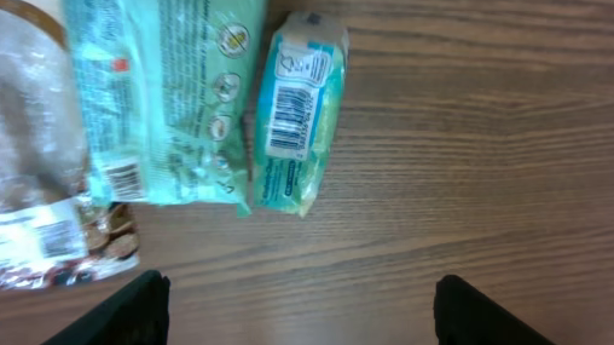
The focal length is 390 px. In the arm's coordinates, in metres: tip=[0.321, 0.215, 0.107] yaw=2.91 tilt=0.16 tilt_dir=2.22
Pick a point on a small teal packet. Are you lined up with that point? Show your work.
Small teal packet: at (295, 115)
Where the gripper would land: (290, 154)
Gap right in the picture ≈ 0.002 m
Gap up in the picture ≈ 0.017 m
Picture right, in the arm's axes = (cos(yaw), sin(yaw)) = (cos(2.91), sin(2.91)) = (-0.973, 0.230)
Picture up, in the arm's axes = (-sin(yaw), cos(yaw)) = (-0.230, -0.973)
Move = gap right × picture right + gap up × picture up = 0.002 × (-0.973, 0.230) + 0.017 × (-0.230, -0.973) = (-0.006, -0.016) m
Goal = tip + move = (0.321, 0.215) + (-0.006, -0.016) = (0.315, 0.199) m
Length of the move = √((-0.006)² + (-0.016)²) = 0.017 m
Lined up (within 0.02 m)? 0.017 < 0.02, so yes
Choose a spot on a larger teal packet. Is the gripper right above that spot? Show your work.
Larger teal packet: at (163, 78)
Where the gripper would land: (290, 154)
Gap right in the picture ≈ -0.048 m
Gap up in the picture ≈ 0.025 m
Picture right, in the arm's axes = (cos(yaw), sin(yaw)) = (cos(2.91), sin(2.91)) = (-0.973, 0.230)
Picture up, in the arm's axes = (-sin(yaw), cos(yaw)) = (-0.230, -0.973)
Move = gap right × picture right + gap up × picture up = -0.048 × (-0.973, 0.230) + 0.025 × (-0.230, -0.973) = (0.041, -0.035) m
Goal = tip + move = (0.321, 0.215) + (0.041, -0.035) = (0.362, 0.180) m
Length of the move = √(0.041² + (-0.035)²) = 0.054 m
Lined up (within 0.02 m)? 0.054 ≥ 0.02, so no
